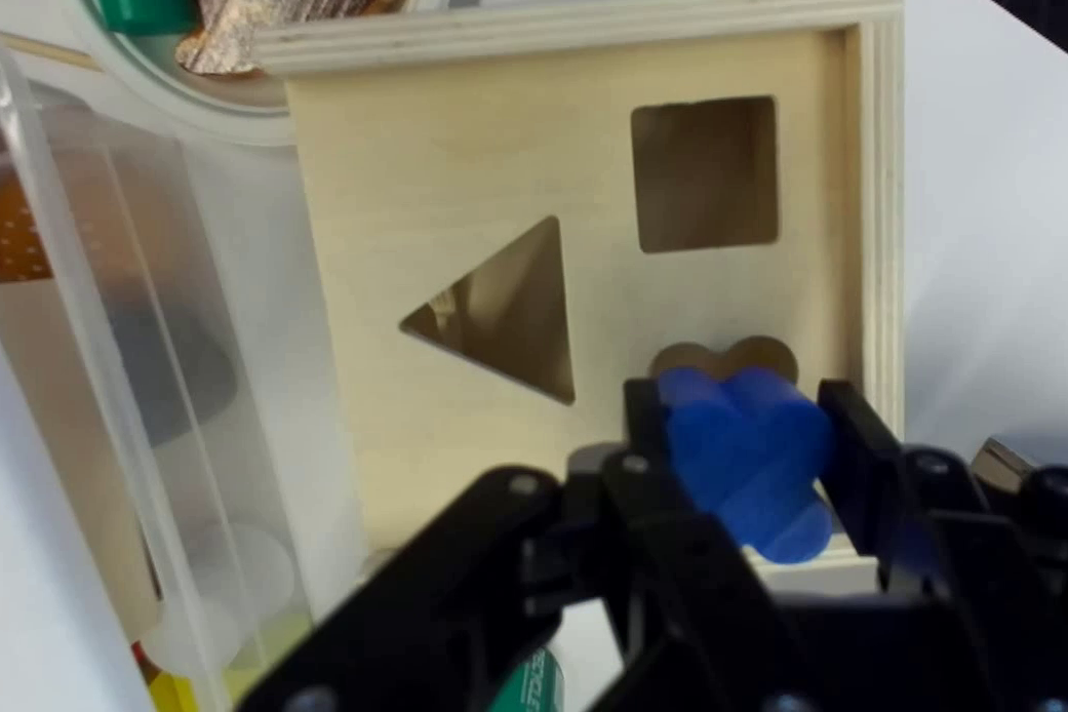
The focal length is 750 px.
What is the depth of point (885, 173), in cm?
17.2
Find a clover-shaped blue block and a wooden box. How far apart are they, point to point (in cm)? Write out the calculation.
Clover-shaped blue block: at (751, 443), depth ≈ 15.8 cm
Wooden box: at (600, 169), depth ≈ 17.6 cm
Gap in the image plane ≈ 6.9 cm
Depth gap = 17.6 - 15.8 = 1.8 cm
Distance = √(gap in the image plane² + depth gap²) = √(6.9² + 1.8²) = 7.1 cm
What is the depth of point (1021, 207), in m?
0.31
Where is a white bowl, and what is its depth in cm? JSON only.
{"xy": [231, 110], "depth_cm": 28.5}
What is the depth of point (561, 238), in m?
0.18
